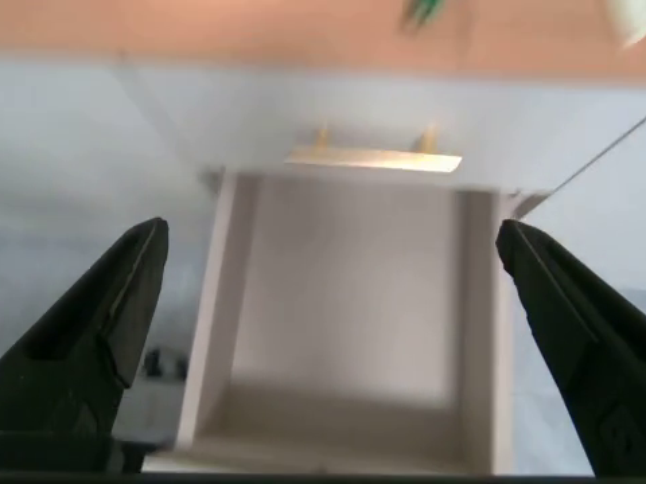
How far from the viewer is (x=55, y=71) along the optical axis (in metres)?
0.290

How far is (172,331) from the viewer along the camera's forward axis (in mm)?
979

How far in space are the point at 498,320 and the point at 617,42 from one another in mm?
341

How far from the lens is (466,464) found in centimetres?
55.3

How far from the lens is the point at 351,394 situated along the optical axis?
620 millimetres

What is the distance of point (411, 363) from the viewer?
2.041 feet

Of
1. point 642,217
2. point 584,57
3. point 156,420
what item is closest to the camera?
point 584,57

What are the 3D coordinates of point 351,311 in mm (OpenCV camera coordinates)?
(41, 101, 644)

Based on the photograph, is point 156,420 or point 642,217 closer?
point 642,217

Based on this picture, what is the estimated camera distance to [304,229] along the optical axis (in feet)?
2.203

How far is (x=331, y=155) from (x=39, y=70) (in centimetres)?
22.4

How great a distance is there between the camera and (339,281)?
0.654 m

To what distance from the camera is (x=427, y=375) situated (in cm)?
61.8

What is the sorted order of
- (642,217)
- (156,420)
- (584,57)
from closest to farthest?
(584,57)
(642,217)
(156,420)

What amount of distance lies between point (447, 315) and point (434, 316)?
0.062 feet

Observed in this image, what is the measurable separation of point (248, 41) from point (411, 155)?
0.562 feet

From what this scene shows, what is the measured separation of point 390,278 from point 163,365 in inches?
23.41

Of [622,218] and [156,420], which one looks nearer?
[622,218]

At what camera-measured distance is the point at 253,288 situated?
65.5cm

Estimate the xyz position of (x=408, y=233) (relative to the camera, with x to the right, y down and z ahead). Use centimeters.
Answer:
(12.4, -1.3, 65.6)

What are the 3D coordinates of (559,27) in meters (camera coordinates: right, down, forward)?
(0.134, -0.123, 0.256)

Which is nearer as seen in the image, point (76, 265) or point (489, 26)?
point (489, 26)

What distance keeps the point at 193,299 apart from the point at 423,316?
22.31 inches
